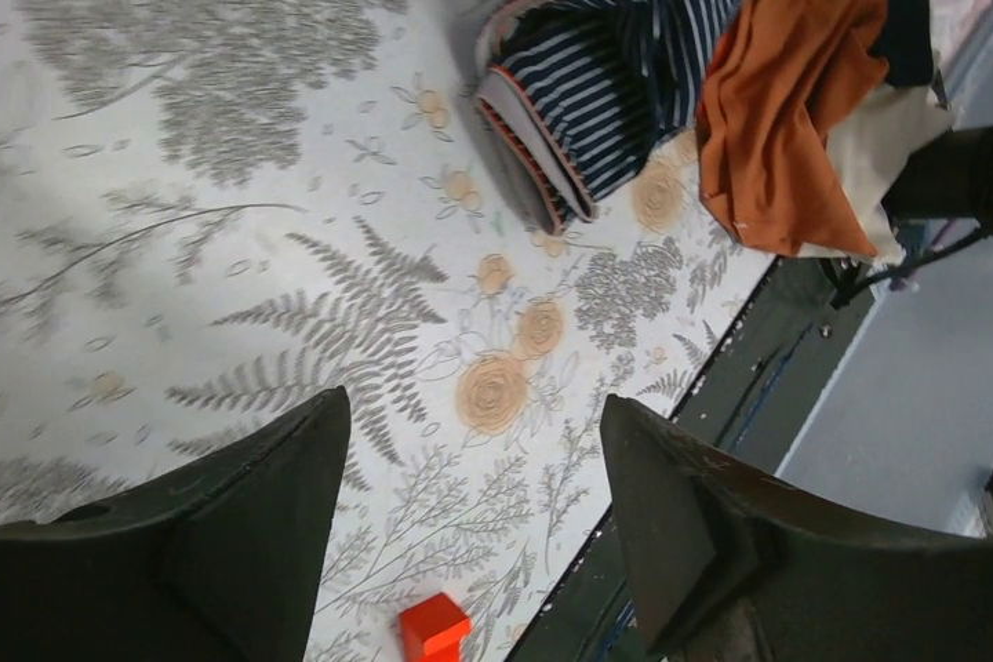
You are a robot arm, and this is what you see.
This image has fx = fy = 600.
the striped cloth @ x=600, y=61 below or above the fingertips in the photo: Above.
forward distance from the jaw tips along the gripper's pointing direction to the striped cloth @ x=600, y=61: 17.1 cm.
